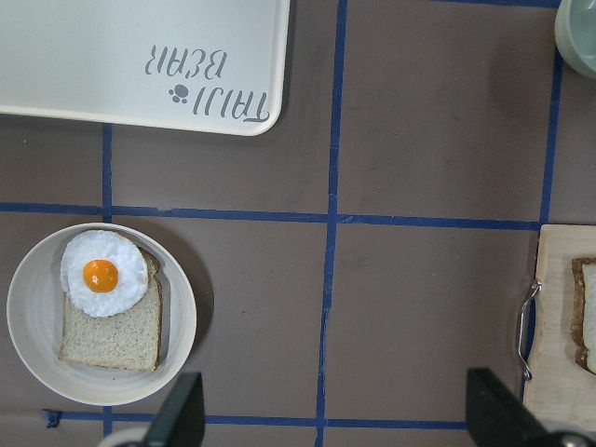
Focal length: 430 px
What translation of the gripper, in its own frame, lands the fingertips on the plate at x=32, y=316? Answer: You'd move 30.1cm left, 7.5cm down and 29.6cm forward.
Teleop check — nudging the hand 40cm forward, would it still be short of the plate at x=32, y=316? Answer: Nope.
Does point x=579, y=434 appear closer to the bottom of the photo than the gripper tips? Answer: Yep.
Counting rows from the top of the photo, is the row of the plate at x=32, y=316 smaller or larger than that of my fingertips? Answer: The row number is smaller for the plate at x=32, y=316.
